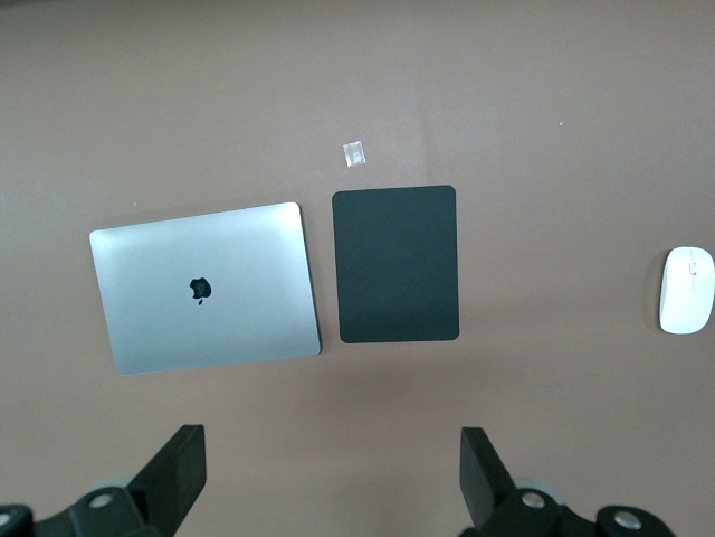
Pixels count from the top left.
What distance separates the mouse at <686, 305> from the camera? about 548 mm
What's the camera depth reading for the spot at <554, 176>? about 556 mm
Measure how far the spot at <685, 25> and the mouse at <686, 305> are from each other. about 343 mm
